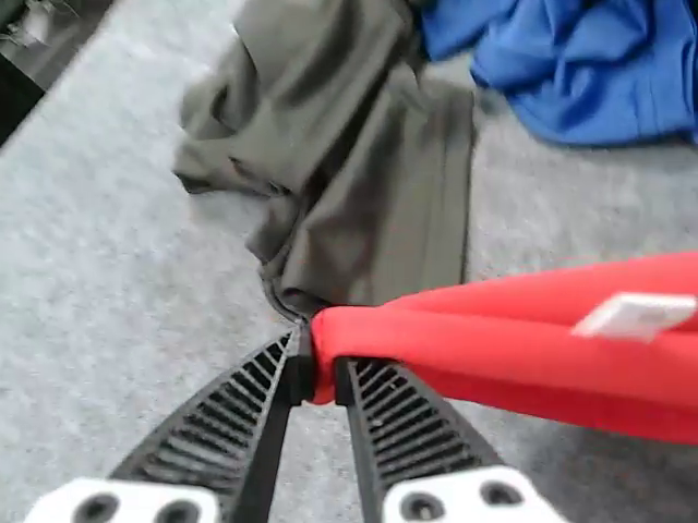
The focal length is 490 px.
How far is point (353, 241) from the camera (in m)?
0.226
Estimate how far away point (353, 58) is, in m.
0.247
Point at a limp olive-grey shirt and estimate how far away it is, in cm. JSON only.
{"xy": [361, 186], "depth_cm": 22.9}
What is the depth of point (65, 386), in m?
0.255
